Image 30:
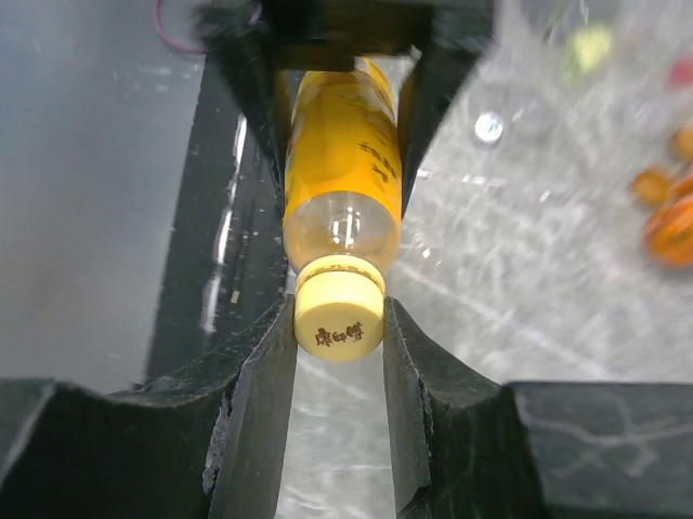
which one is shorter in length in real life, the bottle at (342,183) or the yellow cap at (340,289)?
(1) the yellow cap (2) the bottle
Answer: (1) the yellow cap
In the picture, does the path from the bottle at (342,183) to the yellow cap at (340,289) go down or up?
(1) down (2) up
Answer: (1) down
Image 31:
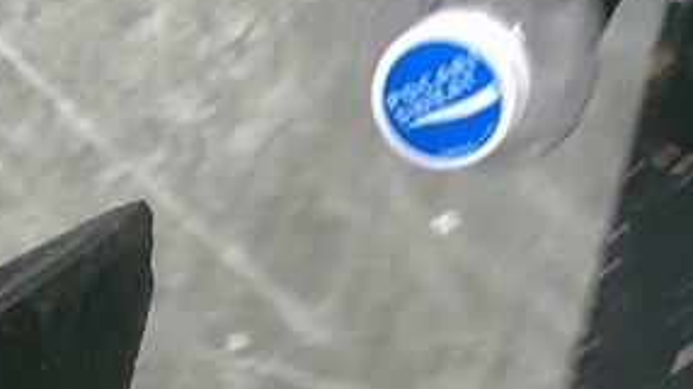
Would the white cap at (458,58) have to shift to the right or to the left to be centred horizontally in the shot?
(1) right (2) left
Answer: (2) left
